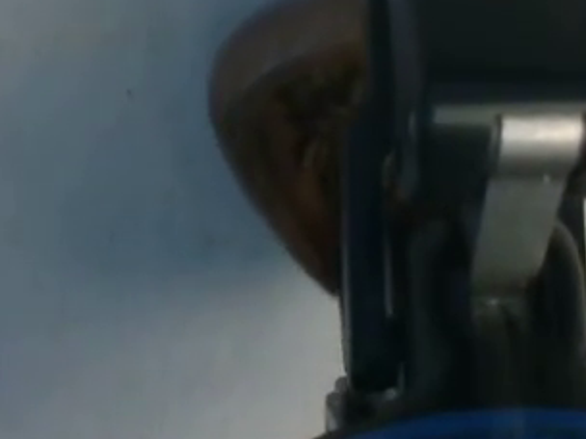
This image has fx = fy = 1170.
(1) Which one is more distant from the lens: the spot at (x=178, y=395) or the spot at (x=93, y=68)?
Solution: Looks like the spot at (x=178, y=395).
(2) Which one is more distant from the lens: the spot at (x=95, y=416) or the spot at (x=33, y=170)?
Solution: Looks like the spot at (x=95, y=416).
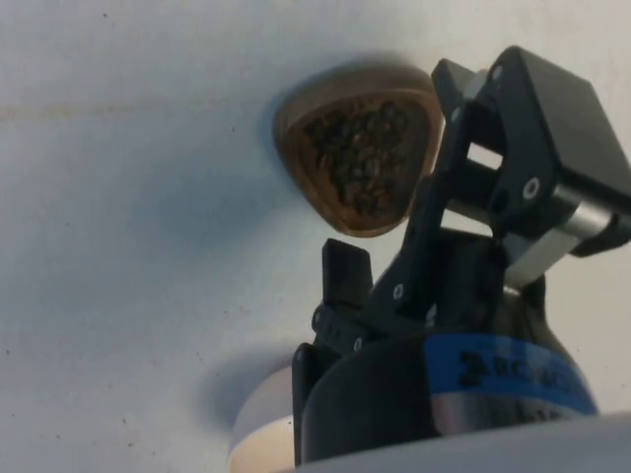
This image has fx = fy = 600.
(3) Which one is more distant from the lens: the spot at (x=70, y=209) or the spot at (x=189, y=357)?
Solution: Looks like the spot at (x=189, y=357).
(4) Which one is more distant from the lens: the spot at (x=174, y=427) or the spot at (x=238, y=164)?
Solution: Looks like the spot at (x=174, y=427).
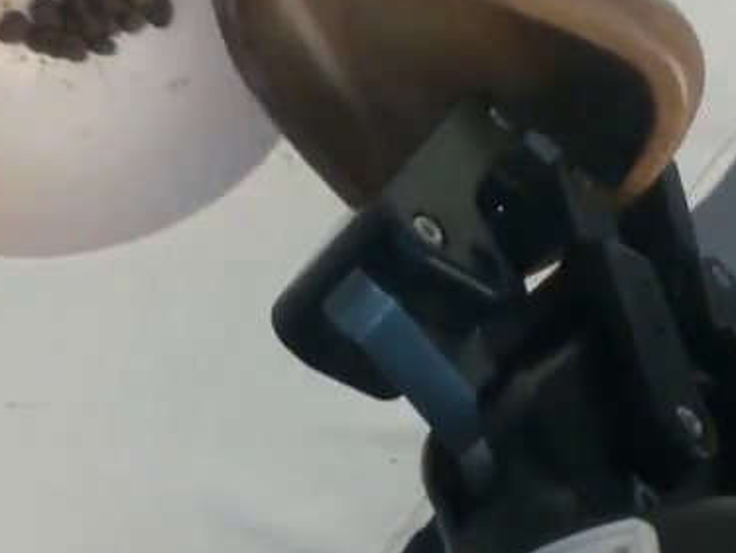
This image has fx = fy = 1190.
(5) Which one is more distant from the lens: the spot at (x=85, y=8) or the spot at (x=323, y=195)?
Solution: Looks like the spot at (x=323, y=195).
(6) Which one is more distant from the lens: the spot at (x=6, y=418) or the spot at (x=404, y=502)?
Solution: Looks like the spot at (x=404, y=502).
